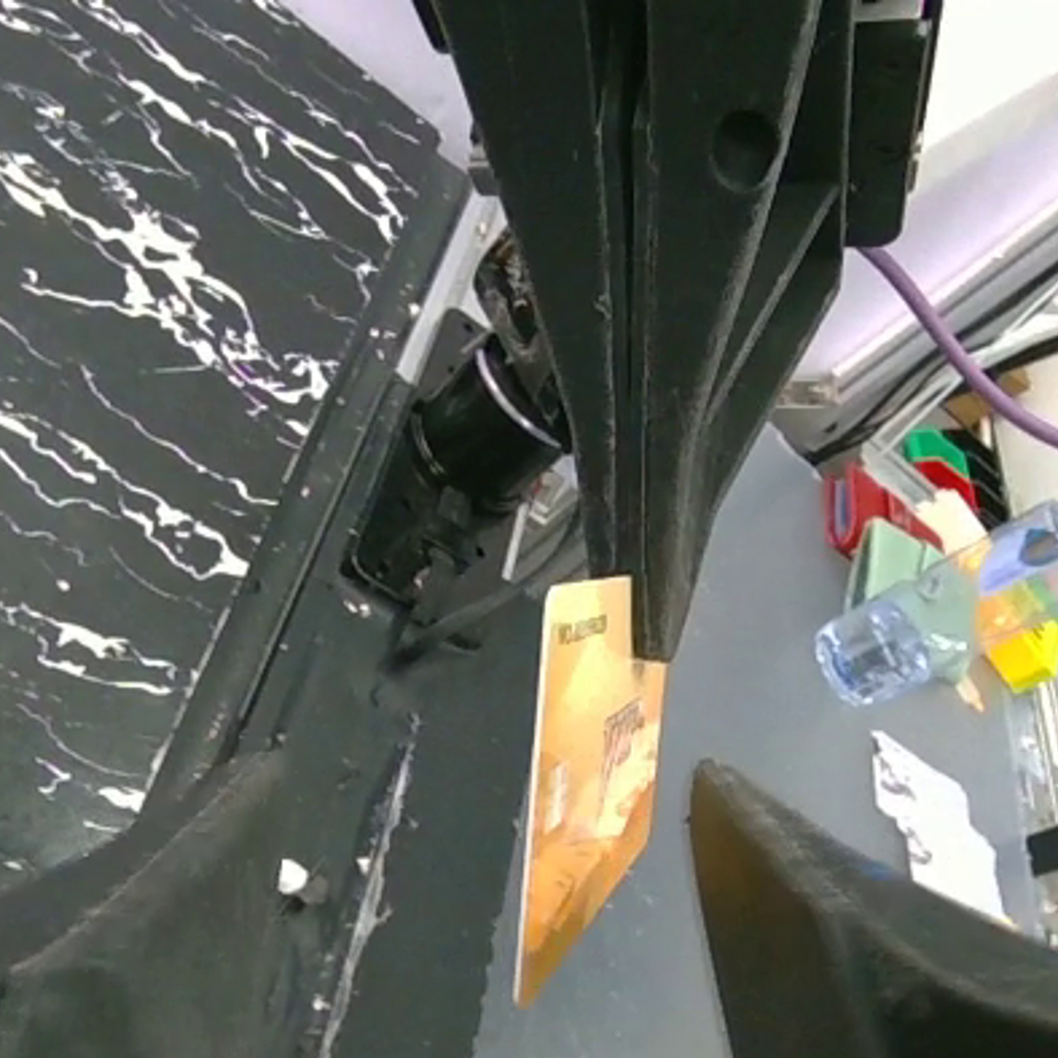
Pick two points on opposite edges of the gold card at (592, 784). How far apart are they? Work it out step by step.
True size ≈ 5.3 cm
Opposite edges: (578, 937), (611, 579)
Size in pixels = sqrt((611 - 578)^2 + (937 - 579)^2) = 360 px
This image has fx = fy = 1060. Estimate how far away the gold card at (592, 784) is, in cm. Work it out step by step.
Distance = focal length * true size / size in pixels = 1060 * 5.3 / 360 = 15.6 cm
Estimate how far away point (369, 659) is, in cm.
42.3
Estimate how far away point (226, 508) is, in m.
0.412
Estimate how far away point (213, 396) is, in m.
0.435
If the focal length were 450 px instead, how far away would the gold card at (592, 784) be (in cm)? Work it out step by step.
Distance = focal length * true size / size in pixels = 450 * 5.3 / 360 = 6.6 cm
